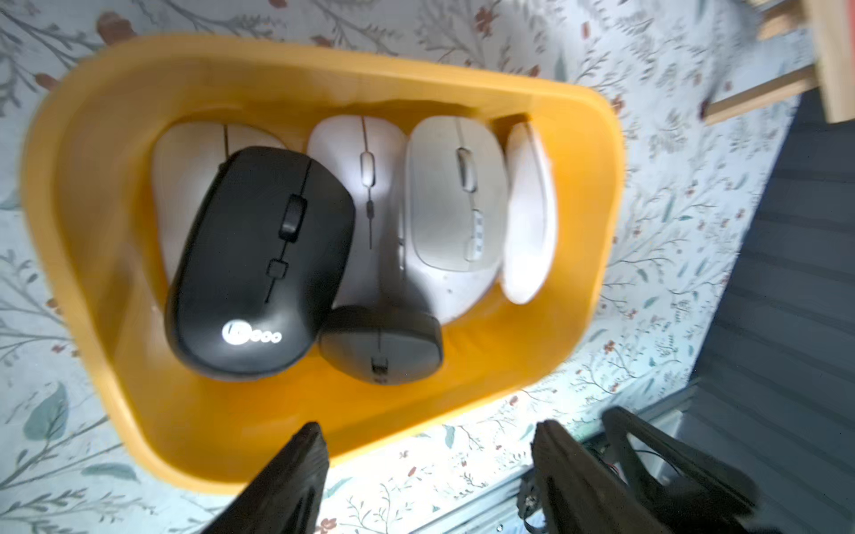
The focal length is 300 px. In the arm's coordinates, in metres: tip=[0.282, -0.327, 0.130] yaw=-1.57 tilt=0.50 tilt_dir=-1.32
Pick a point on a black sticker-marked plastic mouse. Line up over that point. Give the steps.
Black sticker-marked plastic mouse: at (381, 345)
Going straight down, the gripper lands at: (385, 366)
Error right in the picture ~ -0.002 m
Error up in the picture ~ 0.012 m
Picture right, in the arm's axes = (cos(yaw), sin(yaw)) = (cos(-1.57), sin(-1.57)) = (0.001, -1.000)
Picture up, in the arm's axes = (-sin(yaw), cos(yaw)) = (1.000, 0.001)
Move = error right * picture right + error up * picture up = -0.002 * (0.001, -1.000) + 0.012 * (1.000, 0.001) = (0.012, 0.002) m
New position = tip + move = (0.282, -0.327) + (0.012, 0.002) = (0.294, -0.325) m
Distance to move = sqrt(0.012**2 + 0.002**2) = 0.012 m
Lined up already (within 0.02 m)? 0.012 < 0.02, so yes
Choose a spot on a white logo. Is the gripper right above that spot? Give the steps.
White logo: at (238, 332)
Going straight down, the gripper lands at: (385, 366)
Error right in the picture ~ -0.050 m
Error up in the picture ~ 0.021 m
Picture right, in the arm's axes = (cos(yaw), sin(yaw)) = (cos(-1.57), sin(-1.57)) = (0.001, -1.000)
Picture up, in the arm's axes = (-sin(yaw), cos(yaw)) = (1.000, 0.001)
Move = error right * picture right + error up * picture up = -0.050 * (0.001, -1.000) + 0.021 * (1.000, 0.001) = (0.021, 0.050) m
New position = tip + move = (0.282, -0.327) + (0.021, 0.050) = (0.303, -0.277) m
Distance to move = sqrt(0.021**2 + 0.050**2) = 0.054 m
Lined up (within 0.02 m)? 0.054 >= 0.02, so no
